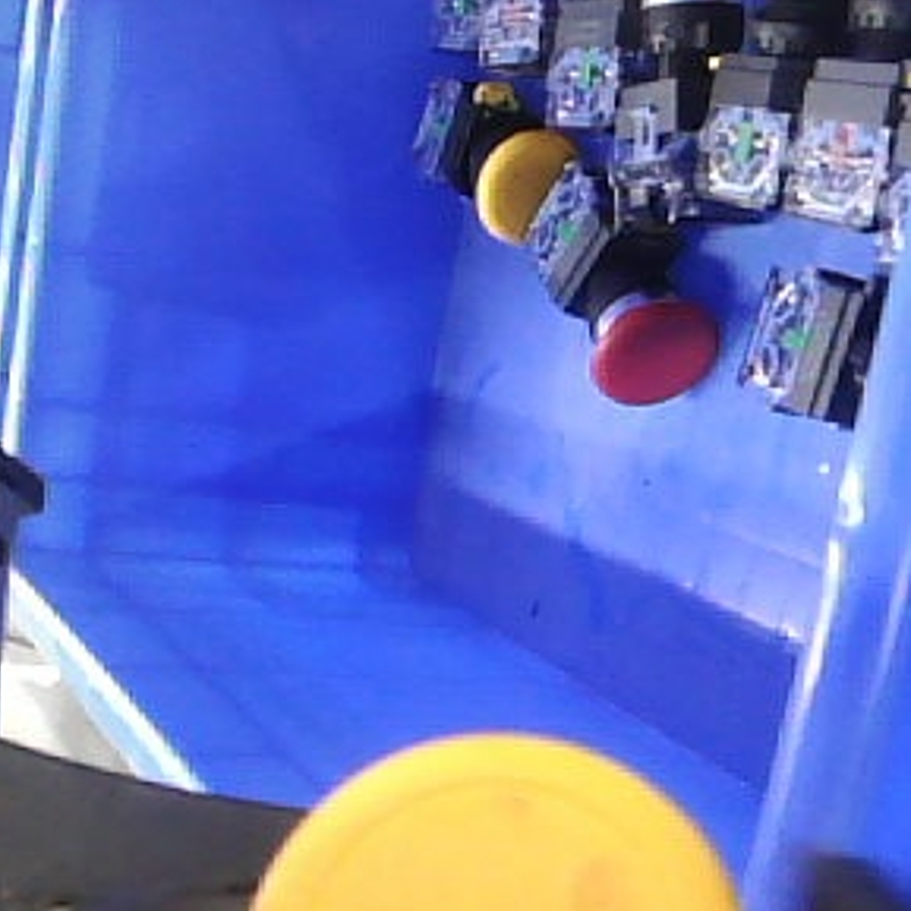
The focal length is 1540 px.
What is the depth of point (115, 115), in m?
0.510
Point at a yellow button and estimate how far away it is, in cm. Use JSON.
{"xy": [531, 159], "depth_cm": 47.9}
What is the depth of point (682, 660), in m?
0.435
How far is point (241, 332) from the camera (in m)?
0.539
